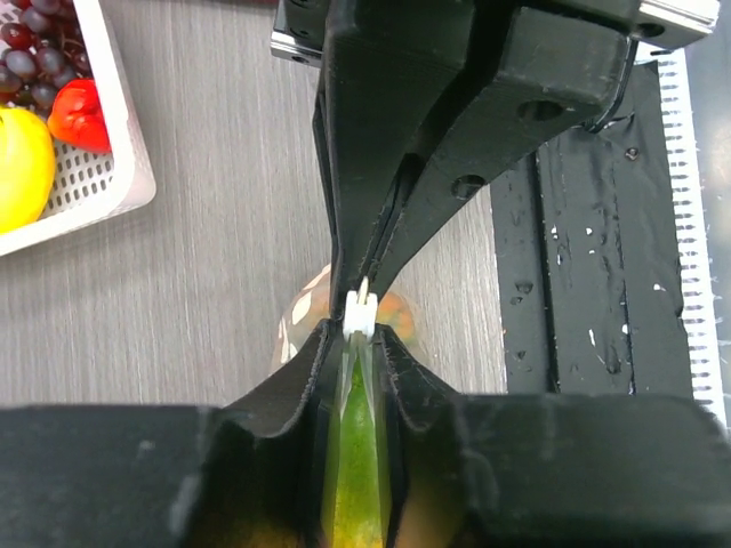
how far to the zipper near <360, 313> from the fingertips
Answer in metres. Number only. 0.007
